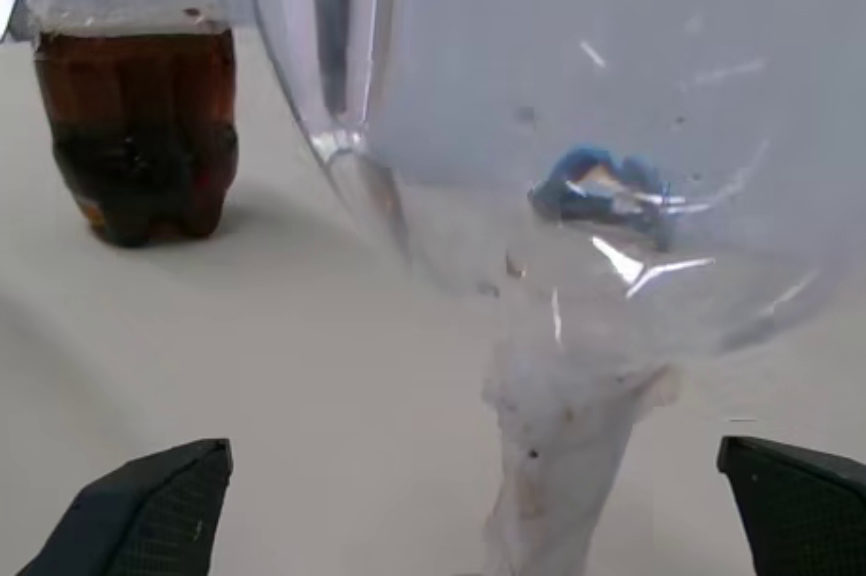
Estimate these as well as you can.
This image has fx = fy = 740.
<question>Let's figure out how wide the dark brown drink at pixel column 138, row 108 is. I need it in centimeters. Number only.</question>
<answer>6.3</answer>
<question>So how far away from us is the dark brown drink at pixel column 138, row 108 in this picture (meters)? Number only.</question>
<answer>0.250</answer>
